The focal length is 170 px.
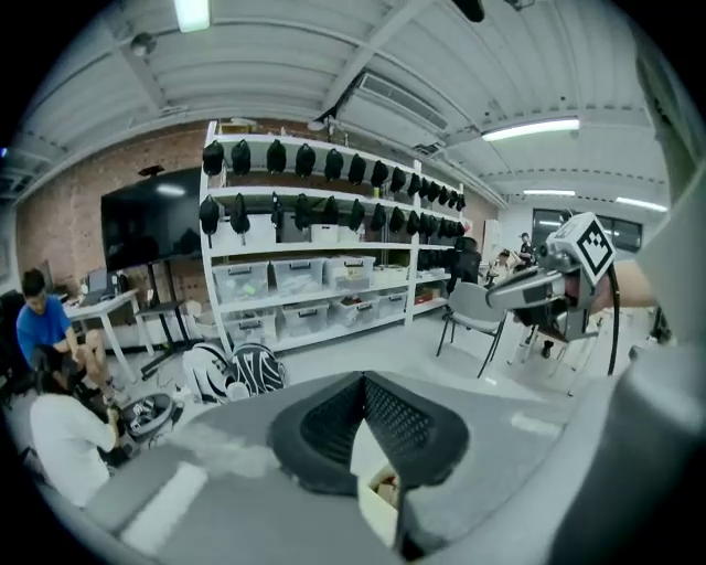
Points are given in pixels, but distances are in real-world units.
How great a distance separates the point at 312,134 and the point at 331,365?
96.07 inches

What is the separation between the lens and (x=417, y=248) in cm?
176.2

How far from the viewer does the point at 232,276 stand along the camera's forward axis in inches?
41.70

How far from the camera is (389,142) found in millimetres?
1761

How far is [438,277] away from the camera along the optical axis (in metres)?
2.106

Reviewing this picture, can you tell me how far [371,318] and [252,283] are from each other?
3.760ft

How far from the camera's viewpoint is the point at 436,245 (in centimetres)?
191.9

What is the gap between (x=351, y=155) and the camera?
118.6 centimetres

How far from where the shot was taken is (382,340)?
1.708 m

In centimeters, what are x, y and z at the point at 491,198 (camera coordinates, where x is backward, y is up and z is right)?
(-300.9, 208.9, 317.4)

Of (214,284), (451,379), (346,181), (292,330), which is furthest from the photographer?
(346,181)

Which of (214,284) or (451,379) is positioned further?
(451,379)

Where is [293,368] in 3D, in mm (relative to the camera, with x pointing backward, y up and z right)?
(-1299, -697, -533)

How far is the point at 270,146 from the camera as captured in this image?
34.00 inches

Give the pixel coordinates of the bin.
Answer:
(381, 491)

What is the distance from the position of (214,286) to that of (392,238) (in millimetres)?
1932

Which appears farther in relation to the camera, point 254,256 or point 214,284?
point 254,256

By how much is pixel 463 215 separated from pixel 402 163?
178.0cm
